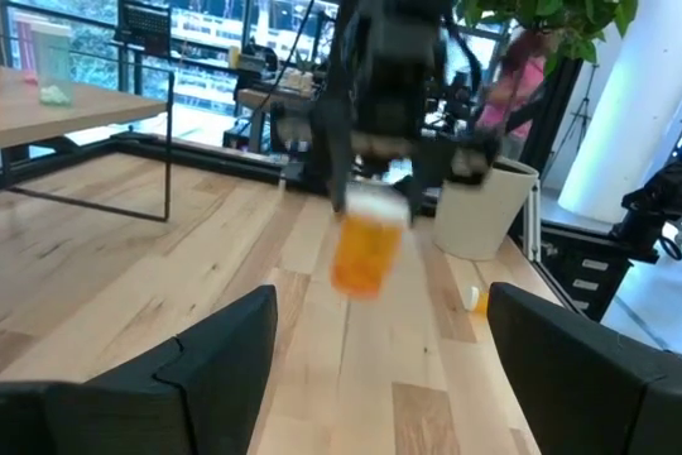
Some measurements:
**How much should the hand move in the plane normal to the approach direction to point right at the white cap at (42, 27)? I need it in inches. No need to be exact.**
Move the gripper 10in to the left and 4in up.

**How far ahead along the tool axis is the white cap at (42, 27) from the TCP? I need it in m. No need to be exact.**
0.25m along the approach axis.

